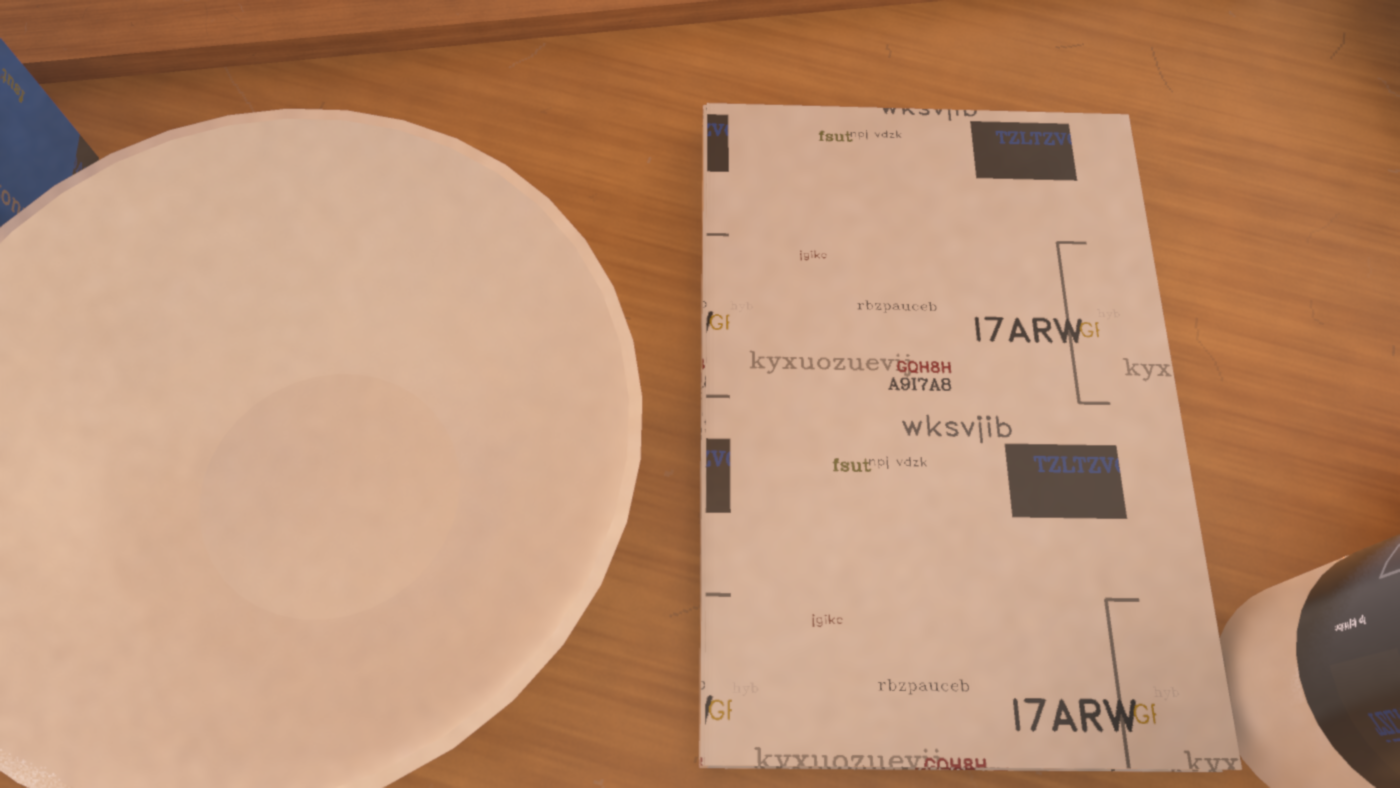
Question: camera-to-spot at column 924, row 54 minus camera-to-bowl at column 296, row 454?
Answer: 6.4 centimeters

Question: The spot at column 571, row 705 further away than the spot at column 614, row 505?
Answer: yes

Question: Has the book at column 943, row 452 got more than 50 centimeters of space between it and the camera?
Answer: no

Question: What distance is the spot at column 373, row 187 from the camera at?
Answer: 28.6 centimeters

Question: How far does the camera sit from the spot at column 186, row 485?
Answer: 28.8 centimeters

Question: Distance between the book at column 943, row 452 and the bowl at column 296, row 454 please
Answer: 17.4 centimeters

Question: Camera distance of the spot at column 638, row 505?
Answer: 29.6 centimeters

